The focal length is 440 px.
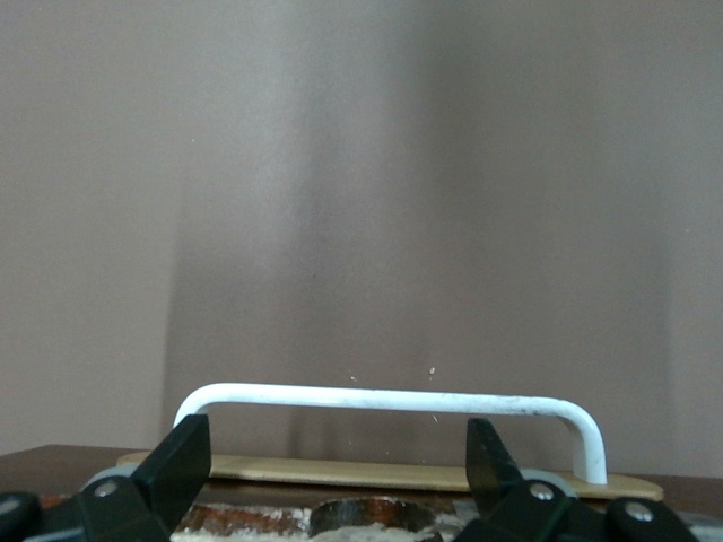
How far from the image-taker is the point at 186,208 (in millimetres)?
319

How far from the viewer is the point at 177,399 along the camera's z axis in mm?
306

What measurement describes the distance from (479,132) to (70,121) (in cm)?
30.6

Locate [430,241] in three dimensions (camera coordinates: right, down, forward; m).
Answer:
(0.047, -0.025, 0.312)

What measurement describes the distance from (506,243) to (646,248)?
0.10 meters

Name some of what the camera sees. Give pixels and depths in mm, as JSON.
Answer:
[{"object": "white handle", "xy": [384, 398], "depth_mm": 201}]

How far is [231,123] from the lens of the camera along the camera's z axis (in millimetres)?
324

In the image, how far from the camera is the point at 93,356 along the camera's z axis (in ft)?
1.02

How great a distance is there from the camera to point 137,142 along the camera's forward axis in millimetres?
324

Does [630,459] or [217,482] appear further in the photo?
[630,459]

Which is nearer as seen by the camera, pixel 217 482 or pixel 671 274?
pixel 217 482

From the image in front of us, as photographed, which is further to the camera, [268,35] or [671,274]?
[268,35]

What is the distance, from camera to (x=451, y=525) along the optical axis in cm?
15.0

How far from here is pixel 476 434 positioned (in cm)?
13.7

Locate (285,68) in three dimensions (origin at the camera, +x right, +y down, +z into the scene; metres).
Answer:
(-0.060, -0.156, 0.327)

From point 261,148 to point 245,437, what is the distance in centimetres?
20.7

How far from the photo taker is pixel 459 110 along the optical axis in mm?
320

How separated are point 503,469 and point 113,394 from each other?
288 millimetres
